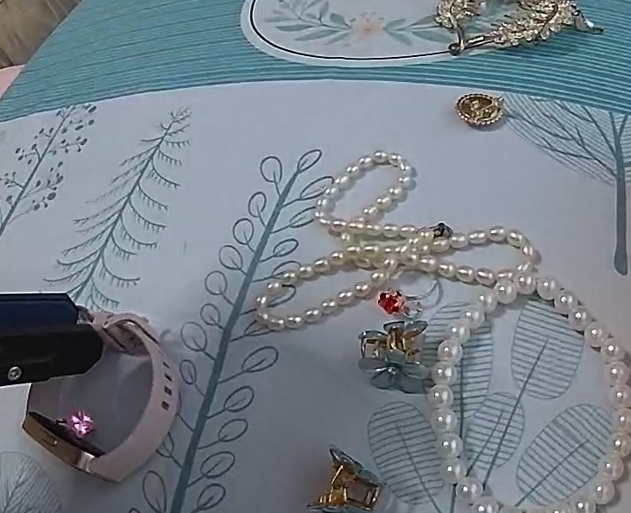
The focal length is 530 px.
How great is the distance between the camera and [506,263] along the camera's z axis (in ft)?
0.572

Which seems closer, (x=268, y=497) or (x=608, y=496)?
(x=608, y=496)

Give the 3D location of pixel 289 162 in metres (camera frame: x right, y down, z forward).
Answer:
(-0.011, -0.041, 0.229)

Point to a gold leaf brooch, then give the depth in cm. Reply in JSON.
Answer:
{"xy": [511, 15], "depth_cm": 25.6}

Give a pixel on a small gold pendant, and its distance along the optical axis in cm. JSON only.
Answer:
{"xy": [480, 108], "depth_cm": 21.4}

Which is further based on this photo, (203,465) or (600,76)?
(600,76)

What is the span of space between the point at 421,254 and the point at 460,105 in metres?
0.079

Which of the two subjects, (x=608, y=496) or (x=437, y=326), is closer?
(x=608, y=496)

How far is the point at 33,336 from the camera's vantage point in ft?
0.508

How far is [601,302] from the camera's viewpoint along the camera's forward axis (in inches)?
6.18

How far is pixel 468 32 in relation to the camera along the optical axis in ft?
0.835

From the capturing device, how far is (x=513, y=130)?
0.680ft

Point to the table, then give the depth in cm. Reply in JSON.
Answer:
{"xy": [88, 176], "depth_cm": 27.6}

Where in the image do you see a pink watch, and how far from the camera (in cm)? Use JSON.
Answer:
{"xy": [123, 401], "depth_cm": 18.0}

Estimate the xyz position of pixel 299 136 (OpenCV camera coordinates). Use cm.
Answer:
(-0.7, -5.5, 23.7)

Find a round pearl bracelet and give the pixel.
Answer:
(614, 382)

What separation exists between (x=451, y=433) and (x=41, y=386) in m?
0.150

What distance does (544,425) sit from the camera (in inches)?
5.56

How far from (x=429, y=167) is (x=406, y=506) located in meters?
0.129

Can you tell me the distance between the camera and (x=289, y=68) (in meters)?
0.271

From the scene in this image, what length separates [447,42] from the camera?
0.252 metres

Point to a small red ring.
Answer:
[392, 302]

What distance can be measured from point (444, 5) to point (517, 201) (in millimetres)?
143
